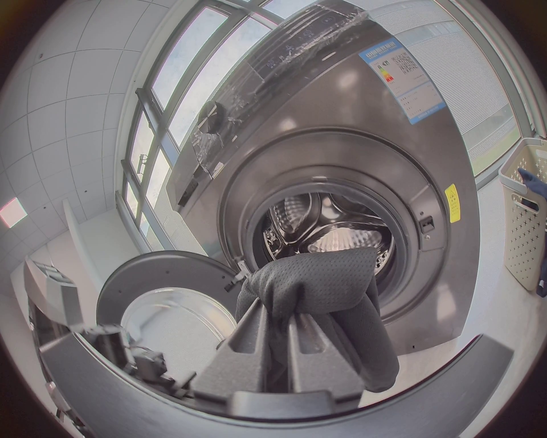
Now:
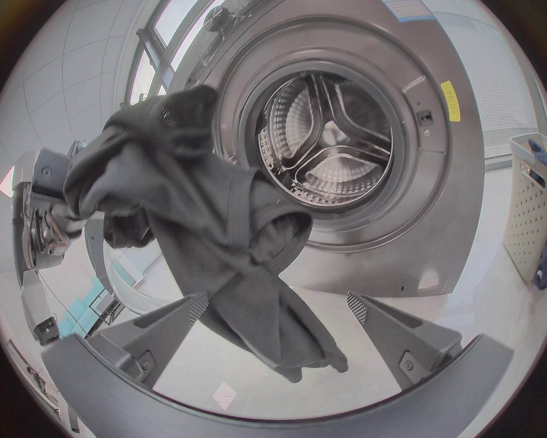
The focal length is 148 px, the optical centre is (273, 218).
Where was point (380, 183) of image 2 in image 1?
[384, 270]
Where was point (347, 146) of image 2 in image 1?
[347, 221]
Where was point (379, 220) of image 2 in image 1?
[386, 306]
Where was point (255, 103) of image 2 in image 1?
[261, 217]
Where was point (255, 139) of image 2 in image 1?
[261, 238]
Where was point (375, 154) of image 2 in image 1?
[373, 223]
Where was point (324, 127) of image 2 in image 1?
[322, 205]
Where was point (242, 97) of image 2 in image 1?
[248, 208]
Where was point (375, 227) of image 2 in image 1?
[383, 311]
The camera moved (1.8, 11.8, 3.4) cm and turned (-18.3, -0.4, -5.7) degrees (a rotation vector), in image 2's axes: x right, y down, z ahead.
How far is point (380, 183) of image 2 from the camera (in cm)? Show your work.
In image 1: (384, 270)
Lens distortion: too large to triangulate
Depth ≈ 25.4 cm
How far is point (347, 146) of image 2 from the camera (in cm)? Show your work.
In image 1: (347, 221)
Lens distortion: too large to triangulate
Depth ≈ 42.8 cm
